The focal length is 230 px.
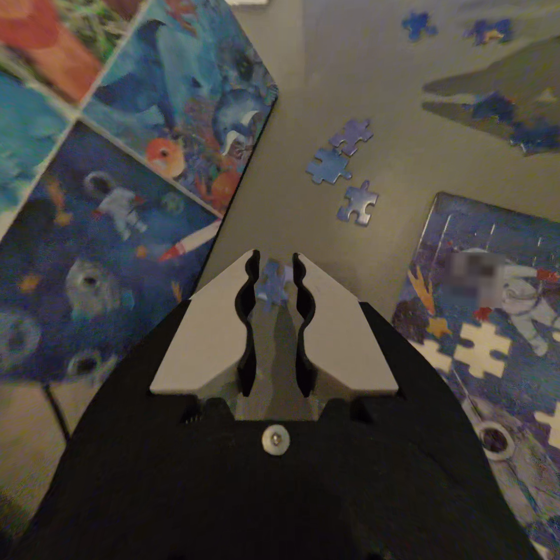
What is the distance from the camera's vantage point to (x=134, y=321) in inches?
6.68

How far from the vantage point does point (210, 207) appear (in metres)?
0.20

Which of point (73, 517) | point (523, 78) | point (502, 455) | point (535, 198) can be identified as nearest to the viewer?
point (73, 517)

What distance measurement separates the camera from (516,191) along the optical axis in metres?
0.19

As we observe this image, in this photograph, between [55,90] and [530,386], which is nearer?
[55,90]

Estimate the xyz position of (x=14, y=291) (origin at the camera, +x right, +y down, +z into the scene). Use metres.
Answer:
(-0.142, 0.006, 0.125)

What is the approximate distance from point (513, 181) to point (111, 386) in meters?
0.28

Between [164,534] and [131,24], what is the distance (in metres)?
0.24

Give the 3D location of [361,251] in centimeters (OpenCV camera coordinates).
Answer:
(6.7, -2.3, 19.2)

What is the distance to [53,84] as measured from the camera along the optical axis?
0.416ft

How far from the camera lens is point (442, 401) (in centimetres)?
6.2

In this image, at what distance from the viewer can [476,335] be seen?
166 millimetres

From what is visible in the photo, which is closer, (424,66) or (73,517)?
(73,517)

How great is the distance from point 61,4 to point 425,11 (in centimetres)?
32.0

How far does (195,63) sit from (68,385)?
0.28 meters

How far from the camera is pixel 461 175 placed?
0.641 feet

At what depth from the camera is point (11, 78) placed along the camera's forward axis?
116 millimetres

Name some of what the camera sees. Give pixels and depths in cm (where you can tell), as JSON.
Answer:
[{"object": "gapped puzzle board", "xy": [472, 303]}, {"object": "table", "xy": [303, 212], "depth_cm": 20.9}]
